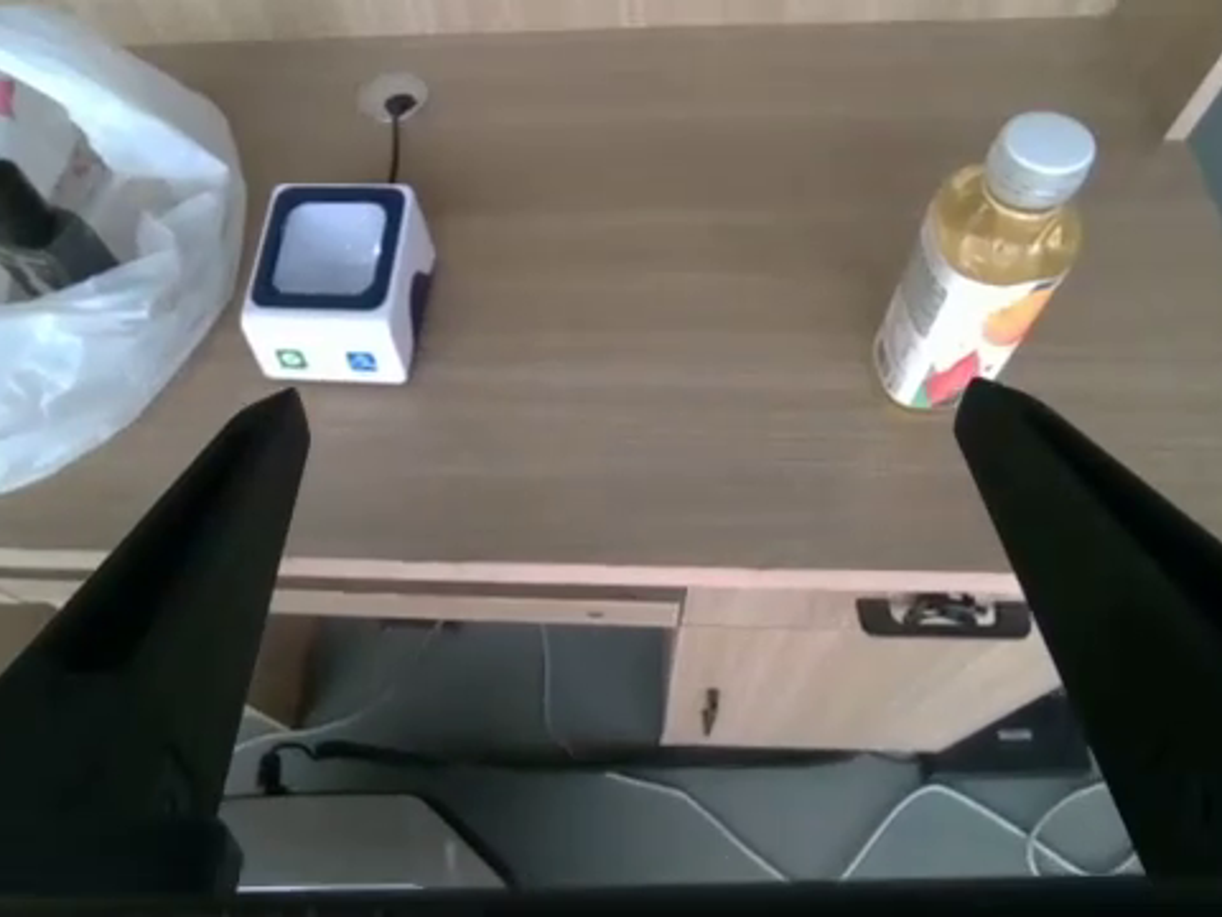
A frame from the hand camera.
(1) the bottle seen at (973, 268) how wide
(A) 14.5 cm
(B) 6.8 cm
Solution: (B) 6.8 cm
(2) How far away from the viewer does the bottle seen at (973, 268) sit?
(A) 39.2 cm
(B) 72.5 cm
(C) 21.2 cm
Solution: (A) 39.2 cm
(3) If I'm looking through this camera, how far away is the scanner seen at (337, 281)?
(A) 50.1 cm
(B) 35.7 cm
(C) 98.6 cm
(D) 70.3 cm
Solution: (A) 50.1 cm
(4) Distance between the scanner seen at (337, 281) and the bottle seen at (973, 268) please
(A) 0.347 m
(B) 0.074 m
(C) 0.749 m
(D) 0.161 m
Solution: (A) 0.347 m
